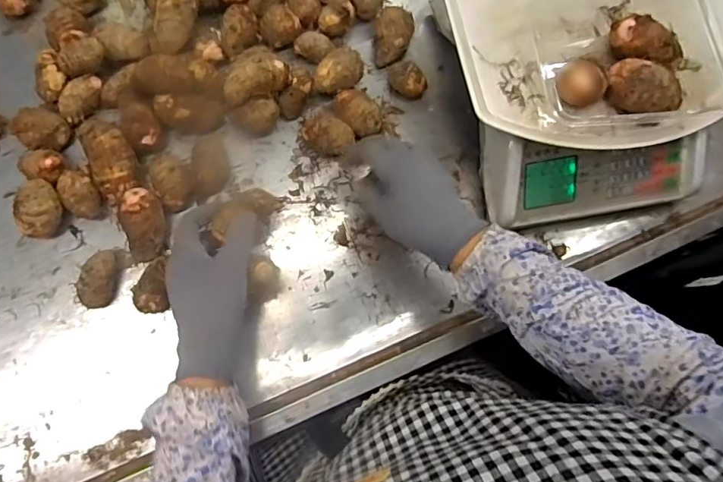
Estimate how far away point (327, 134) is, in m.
0.54
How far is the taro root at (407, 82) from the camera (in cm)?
58.5
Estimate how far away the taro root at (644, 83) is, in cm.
45.4
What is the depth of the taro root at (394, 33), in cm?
60.2
